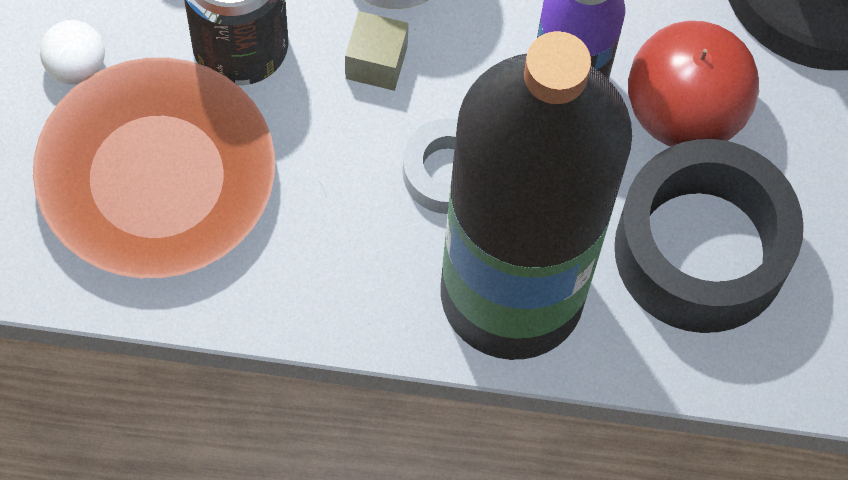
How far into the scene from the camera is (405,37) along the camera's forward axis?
1271mm

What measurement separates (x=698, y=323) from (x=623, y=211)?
0.081 metres

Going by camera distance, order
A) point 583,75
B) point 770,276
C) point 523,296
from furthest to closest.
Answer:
point 770,276, point 523,296, point 583,75

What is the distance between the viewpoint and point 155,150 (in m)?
1.263

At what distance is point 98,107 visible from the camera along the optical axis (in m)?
1.264

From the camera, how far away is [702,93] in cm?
121.6

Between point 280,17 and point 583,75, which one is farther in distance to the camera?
point 280,17

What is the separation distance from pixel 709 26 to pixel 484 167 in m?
0.287

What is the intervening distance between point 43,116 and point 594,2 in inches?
14.07

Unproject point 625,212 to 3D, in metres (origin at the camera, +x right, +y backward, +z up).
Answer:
(0.119, -1.209, 0.016)

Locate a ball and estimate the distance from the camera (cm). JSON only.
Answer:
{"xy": [72, 52], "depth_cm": 124.9}

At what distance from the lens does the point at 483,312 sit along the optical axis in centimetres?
116.3

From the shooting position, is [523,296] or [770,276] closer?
[523,296]

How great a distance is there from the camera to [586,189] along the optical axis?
1005mm

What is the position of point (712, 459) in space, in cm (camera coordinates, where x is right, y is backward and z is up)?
(26.0, -184.2, -19.8)

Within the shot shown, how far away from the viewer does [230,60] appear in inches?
49.10

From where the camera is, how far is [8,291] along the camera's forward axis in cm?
123.1

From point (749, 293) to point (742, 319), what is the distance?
3.5cm
